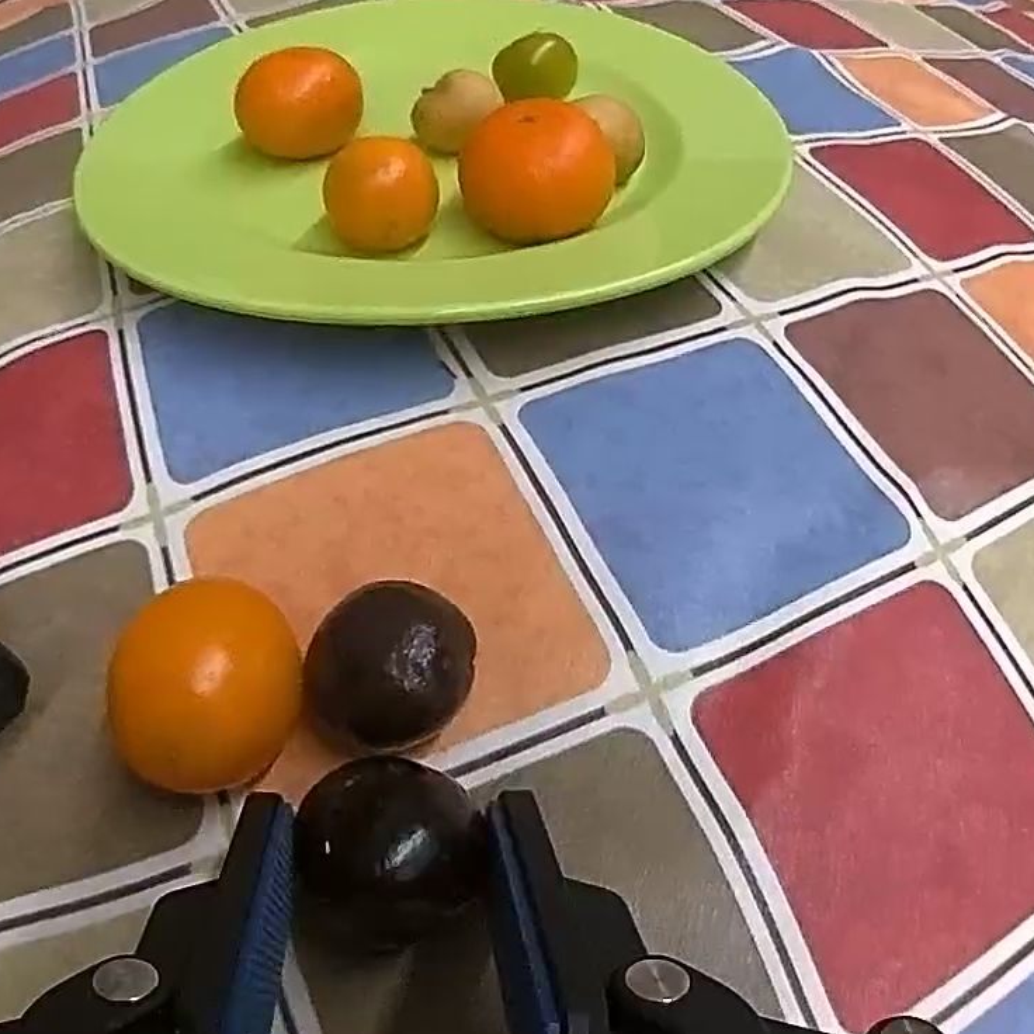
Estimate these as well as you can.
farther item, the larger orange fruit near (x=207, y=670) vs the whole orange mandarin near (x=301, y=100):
whole orange mandarin
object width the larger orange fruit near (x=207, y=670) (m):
0.031
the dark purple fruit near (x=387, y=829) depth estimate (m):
0.108
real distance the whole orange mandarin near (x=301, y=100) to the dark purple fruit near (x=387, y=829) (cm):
21.3
